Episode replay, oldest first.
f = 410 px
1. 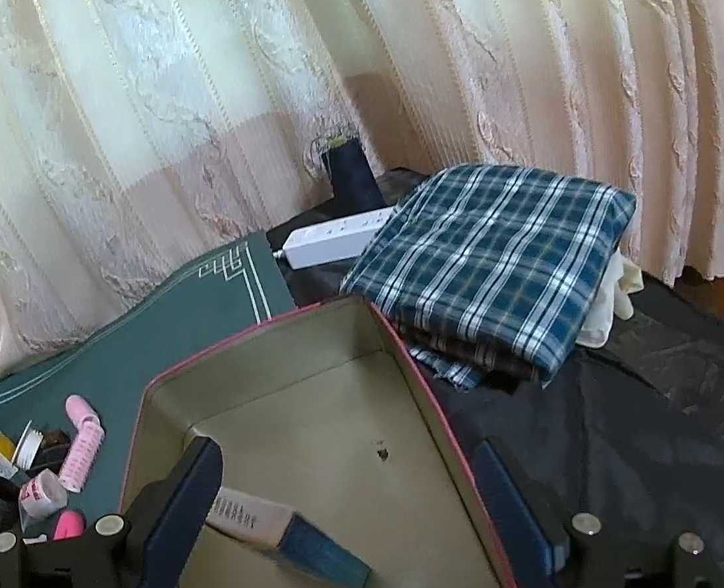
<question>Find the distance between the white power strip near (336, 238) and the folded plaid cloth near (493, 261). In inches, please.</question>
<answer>8.7</answer>
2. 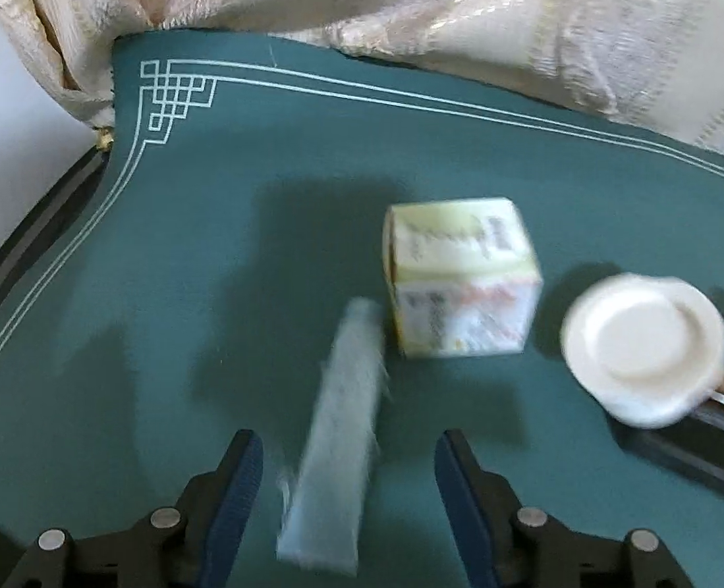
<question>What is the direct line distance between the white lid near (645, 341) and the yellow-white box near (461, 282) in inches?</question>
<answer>3.0</answer>
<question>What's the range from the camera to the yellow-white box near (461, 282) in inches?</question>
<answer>5.1</answer>
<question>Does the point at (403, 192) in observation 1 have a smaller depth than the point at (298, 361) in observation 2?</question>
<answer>No.</answer>
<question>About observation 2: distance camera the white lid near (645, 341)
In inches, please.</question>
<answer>4.9</answer>
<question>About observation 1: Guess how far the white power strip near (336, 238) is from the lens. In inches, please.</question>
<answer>16.9</answer>
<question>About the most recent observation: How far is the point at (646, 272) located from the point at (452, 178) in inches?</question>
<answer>4.9</answer>
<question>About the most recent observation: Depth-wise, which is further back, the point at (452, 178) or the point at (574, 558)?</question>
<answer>point at (452, 178)</answer>
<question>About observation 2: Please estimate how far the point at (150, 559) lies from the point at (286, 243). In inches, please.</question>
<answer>7.2</answer>
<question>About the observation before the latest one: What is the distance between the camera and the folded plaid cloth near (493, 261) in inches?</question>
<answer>9.5</answer>
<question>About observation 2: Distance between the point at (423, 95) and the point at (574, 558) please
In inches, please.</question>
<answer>12.7</answer>
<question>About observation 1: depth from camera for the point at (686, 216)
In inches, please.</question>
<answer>32.6</answer>
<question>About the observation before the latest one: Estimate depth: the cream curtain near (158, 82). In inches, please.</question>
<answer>16.8</answer>
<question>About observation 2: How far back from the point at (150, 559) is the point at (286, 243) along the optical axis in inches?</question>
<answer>6.5</answer>
